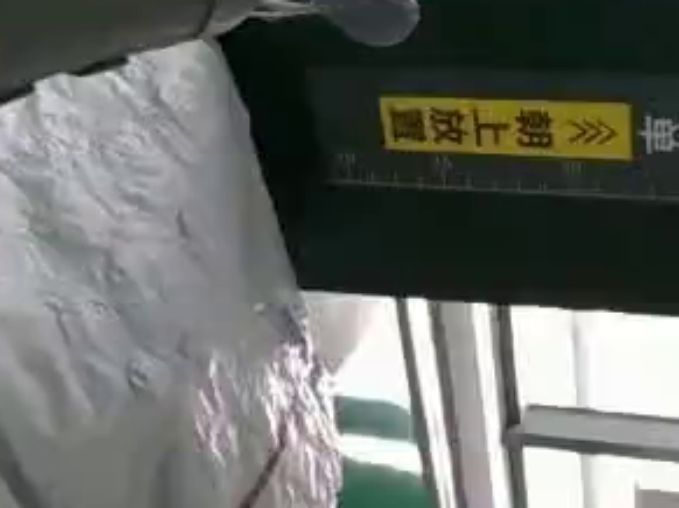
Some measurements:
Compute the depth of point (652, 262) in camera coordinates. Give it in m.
0.359 m
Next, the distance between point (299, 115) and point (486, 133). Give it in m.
0.075 m
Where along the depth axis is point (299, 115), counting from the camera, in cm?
39.3 cm
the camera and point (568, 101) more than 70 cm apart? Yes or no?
No
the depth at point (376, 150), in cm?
38.6 cm
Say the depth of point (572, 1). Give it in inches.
12.7 in
